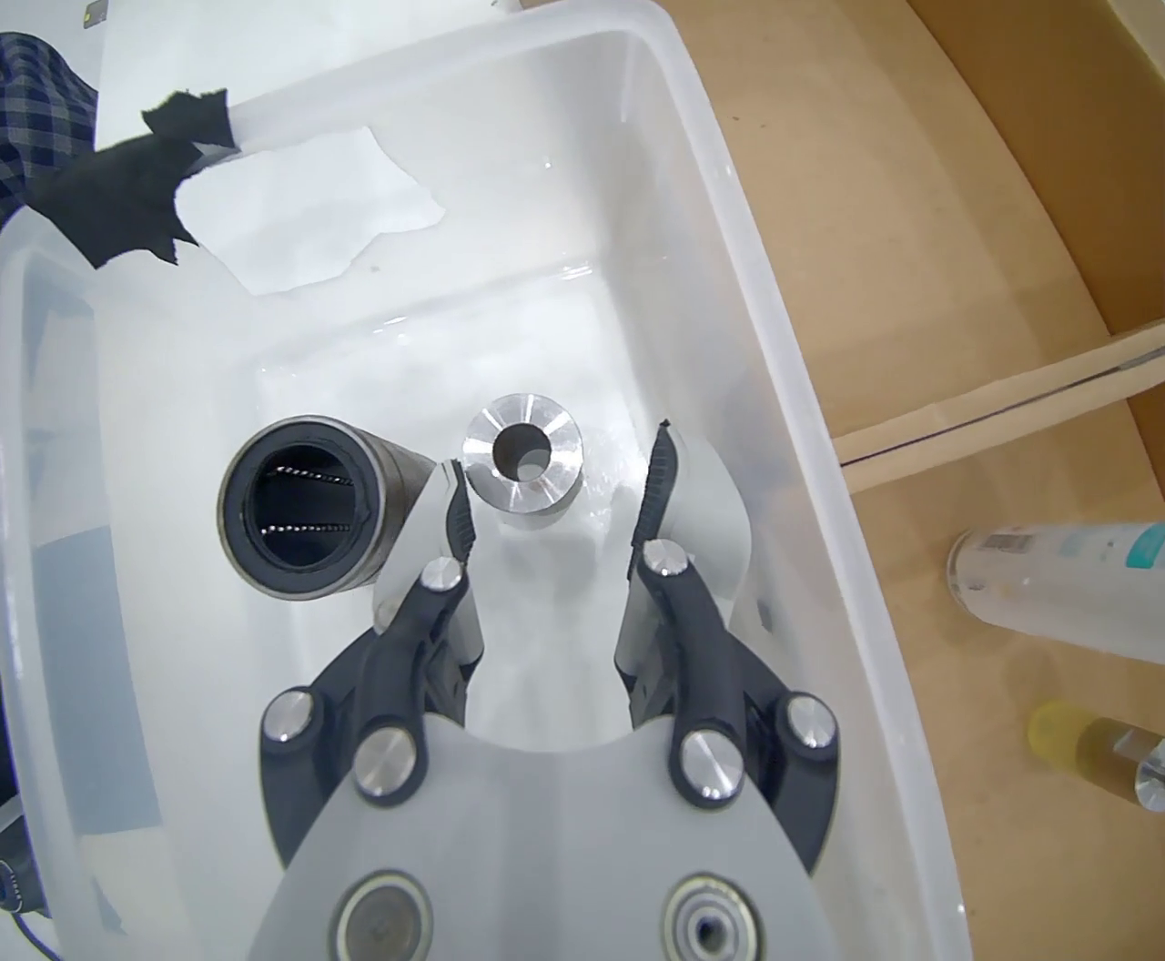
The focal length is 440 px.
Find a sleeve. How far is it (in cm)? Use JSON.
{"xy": [521, 487], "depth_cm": 13.4}
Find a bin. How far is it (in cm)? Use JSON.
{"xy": [772, 362], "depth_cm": 8.7}
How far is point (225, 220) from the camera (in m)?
0.130
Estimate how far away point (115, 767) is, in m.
0.182
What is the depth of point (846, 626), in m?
0.081
